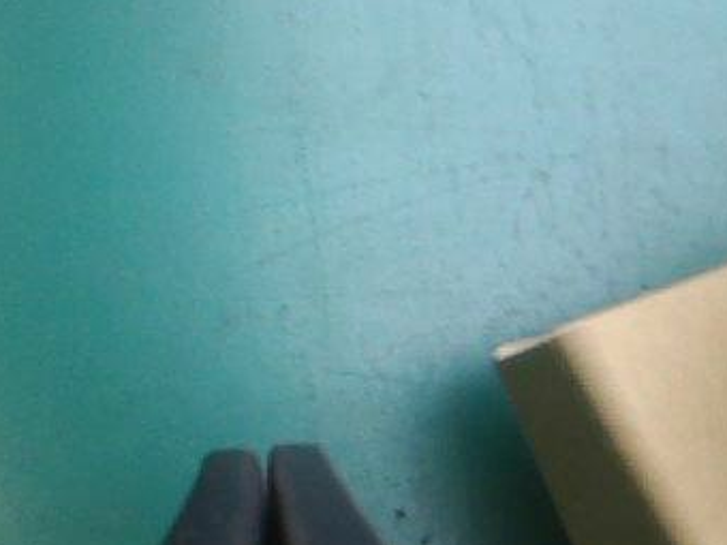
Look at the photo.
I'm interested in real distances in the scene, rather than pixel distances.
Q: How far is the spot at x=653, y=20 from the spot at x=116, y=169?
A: Approx. 17.2 cm
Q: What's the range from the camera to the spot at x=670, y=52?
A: Approx. 33.8 cm
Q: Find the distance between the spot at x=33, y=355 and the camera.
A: Approx. 29.9 cm
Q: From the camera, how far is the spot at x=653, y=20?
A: Approx. 33.9 cm
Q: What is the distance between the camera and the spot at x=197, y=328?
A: Approx. 30.7 cm
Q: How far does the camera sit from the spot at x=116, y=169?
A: Approx. 31.1 cm
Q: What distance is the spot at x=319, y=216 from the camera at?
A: Approx. 31.8 cm
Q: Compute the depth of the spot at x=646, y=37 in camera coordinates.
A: Approx. 33.8 cm
